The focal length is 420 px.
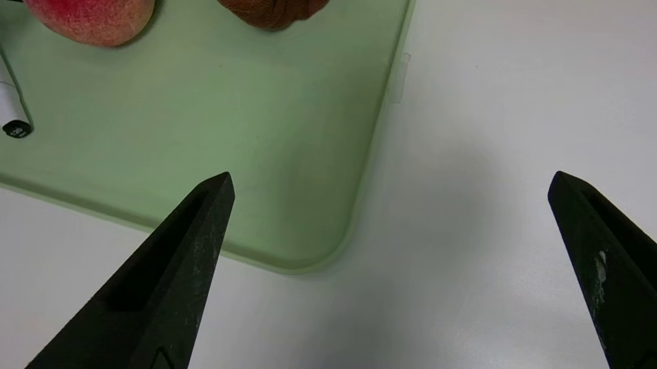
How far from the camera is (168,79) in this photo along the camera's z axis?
0.910 feet

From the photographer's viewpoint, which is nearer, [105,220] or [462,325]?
[462,325]

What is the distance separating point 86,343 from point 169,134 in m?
0.220

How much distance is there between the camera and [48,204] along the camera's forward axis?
0.285 metres

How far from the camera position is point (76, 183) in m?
0.280

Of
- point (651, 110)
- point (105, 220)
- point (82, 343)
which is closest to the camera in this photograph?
point (82, 343)

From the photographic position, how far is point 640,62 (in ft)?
0.690

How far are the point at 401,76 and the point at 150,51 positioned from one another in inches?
6.60

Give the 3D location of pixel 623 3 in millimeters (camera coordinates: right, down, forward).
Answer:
(161, -99, 218)

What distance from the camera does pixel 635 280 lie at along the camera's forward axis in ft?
0.244

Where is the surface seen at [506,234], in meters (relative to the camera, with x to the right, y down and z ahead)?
(0.093, 0.026, 0.211)

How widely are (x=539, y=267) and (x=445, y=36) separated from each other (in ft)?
0.457

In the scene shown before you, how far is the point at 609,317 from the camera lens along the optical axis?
0.273ft

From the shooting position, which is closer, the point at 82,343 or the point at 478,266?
the point at 82,343

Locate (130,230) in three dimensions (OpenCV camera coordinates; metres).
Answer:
(-0.124, 0.029, 0.266)

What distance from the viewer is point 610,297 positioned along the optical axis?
0.083 meters

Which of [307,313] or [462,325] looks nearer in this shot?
[462,325]

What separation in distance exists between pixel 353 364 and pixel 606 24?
230 mm

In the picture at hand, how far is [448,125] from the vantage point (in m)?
0.229

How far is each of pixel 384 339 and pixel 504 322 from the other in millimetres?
62

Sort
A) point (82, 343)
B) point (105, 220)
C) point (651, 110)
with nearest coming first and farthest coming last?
point (82, 343) → point (651, 110) → point (105, 220)

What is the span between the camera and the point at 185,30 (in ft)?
0.923

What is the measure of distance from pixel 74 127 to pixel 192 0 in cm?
11.6
